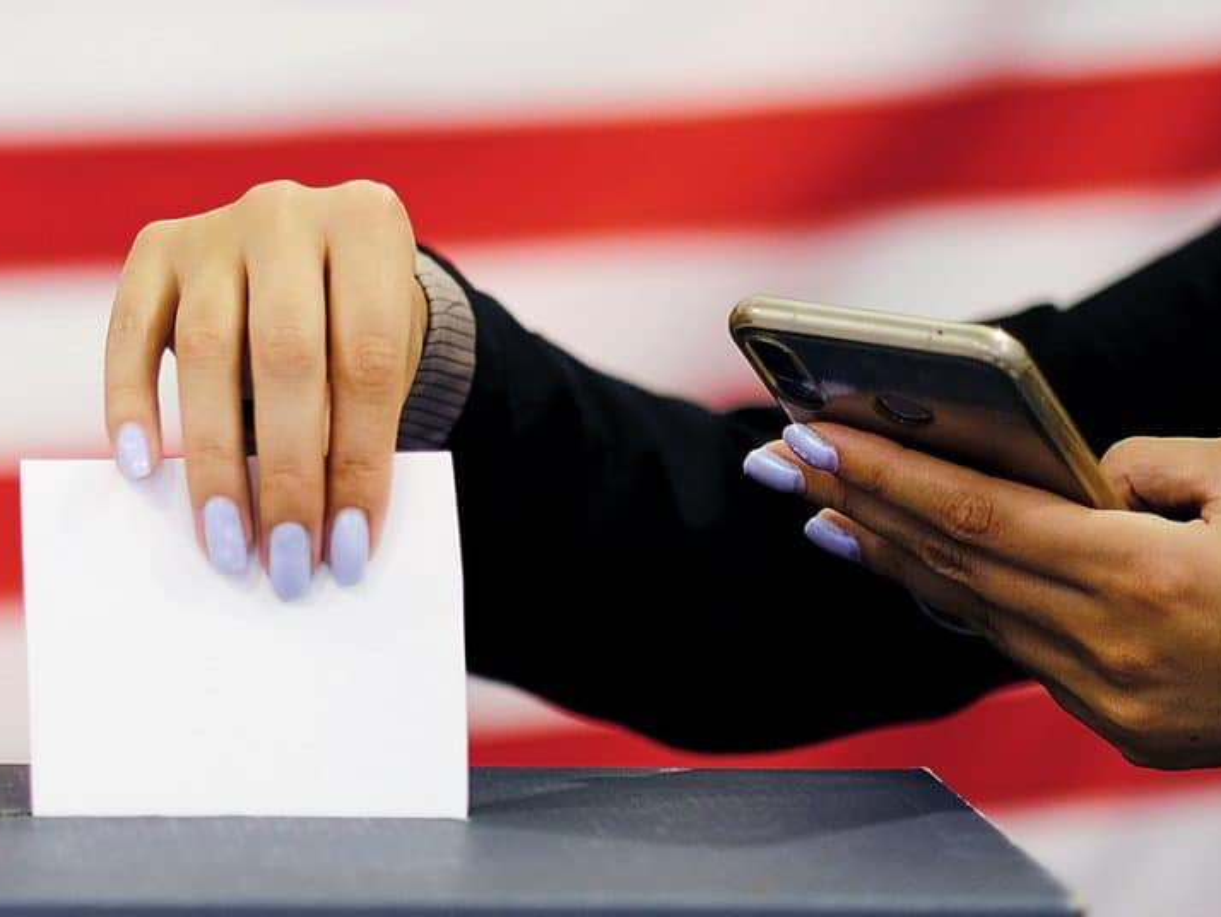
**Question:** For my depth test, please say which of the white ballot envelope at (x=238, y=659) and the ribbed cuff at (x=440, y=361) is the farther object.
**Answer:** That would be the ribbed cuff.

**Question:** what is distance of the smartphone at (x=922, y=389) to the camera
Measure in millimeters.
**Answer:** That's 723 mm.

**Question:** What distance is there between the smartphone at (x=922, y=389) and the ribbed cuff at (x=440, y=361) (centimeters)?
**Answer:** Just about 20.6 cm.

